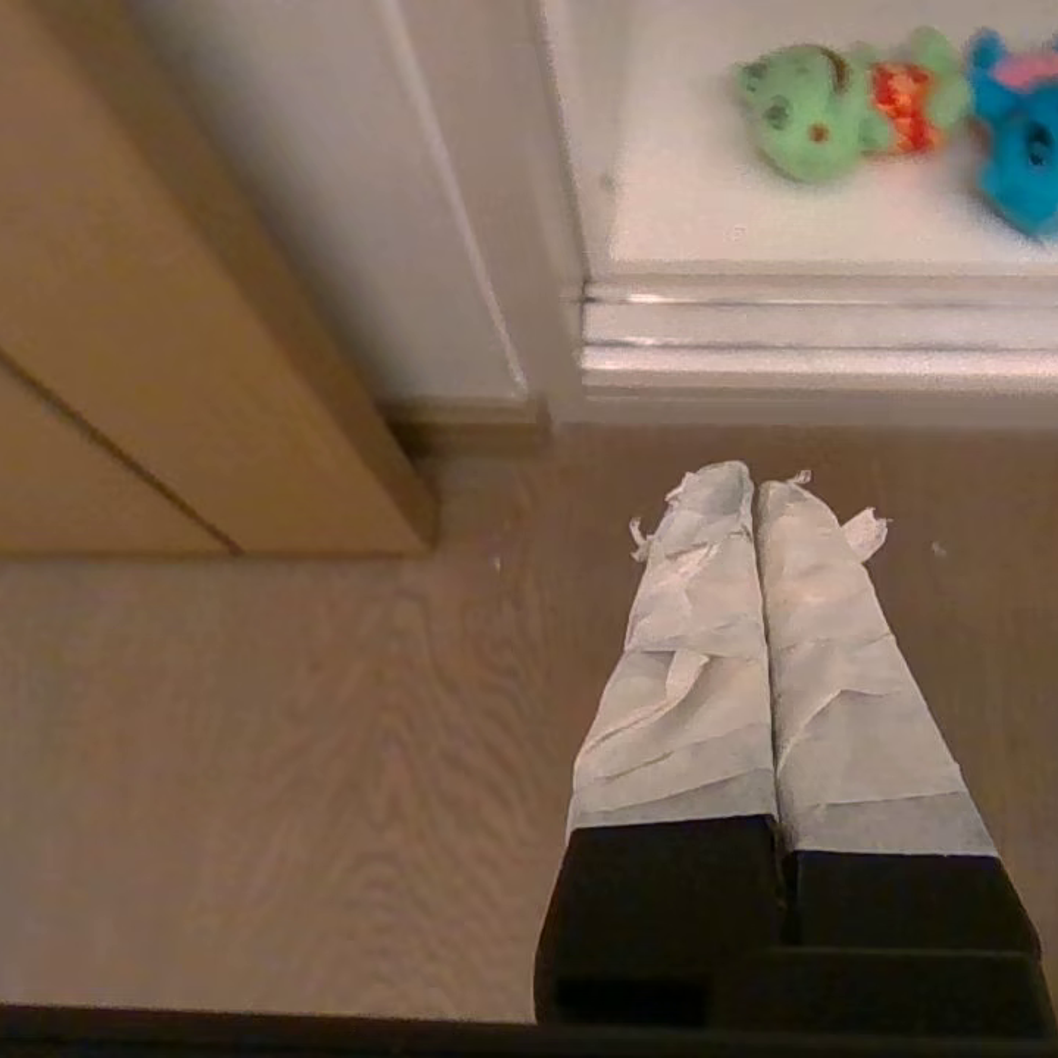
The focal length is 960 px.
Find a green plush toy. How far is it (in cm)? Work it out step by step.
Position in the image: (838, 108)
Edge pixels: (750, 126), (966, 79)
Apparent size = √((966 − 750)² + (126 − 79)²) = 221 px
Actual size ≈ 16.9 cm
Depth = focal length × actual size ÷ apparent size = 960 × 16.9 ÷ 221 = 73.4 cm
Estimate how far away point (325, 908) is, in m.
0.66
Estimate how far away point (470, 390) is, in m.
0.72
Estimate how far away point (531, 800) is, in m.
0.68
